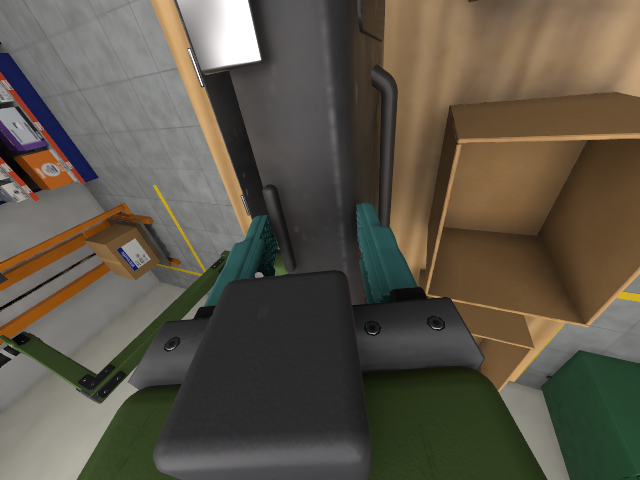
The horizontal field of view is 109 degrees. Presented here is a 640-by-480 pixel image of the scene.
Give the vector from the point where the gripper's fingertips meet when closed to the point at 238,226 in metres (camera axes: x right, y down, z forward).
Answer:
(-0.702, -0.108, 1.829)

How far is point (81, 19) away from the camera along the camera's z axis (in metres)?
1.369

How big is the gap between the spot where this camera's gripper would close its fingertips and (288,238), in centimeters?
2.0

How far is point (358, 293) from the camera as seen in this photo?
19.7cm

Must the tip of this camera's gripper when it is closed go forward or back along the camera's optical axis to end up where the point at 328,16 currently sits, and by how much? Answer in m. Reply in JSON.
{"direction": "back", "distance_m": 0.068}

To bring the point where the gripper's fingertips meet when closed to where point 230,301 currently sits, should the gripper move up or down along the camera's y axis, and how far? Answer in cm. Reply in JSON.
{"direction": "down", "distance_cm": 2.3}

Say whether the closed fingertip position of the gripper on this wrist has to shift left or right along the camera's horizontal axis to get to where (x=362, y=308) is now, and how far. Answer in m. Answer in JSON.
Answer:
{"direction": "right", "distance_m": 0.017}

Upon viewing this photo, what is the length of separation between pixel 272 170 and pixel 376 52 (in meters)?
0.142

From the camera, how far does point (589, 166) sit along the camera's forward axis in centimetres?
30.2

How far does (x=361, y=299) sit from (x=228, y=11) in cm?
20.9

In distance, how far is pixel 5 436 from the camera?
2038 millimetres

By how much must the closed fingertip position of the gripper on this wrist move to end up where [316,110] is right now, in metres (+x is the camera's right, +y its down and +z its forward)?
(0.002, -0.052, -0.049)

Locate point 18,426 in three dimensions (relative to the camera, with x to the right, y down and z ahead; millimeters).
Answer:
(-2746, 1699, 2091)

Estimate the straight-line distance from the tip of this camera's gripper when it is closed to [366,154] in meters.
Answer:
0.071

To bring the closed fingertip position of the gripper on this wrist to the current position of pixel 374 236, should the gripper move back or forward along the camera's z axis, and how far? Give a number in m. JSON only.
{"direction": "back", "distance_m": 0.042}

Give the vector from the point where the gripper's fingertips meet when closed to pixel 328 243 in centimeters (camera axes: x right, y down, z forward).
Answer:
(0.9, 1.1, -0.1)

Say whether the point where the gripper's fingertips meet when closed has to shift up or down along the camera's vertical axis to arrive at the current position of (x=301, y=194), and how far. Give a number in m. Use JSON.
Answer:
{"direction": "up", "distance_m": 0.018}

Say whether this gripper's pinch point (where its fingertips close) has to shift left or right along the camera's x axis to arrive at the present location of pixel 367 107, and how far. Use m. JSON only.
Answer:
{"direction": "right", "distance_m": 0.037}

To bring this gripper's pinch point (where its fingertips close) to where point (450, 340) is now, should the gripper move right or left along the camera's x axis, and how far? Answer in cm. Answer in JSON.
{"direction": "right", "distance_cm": 3.8}

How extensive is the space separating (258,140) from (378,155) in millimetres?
179
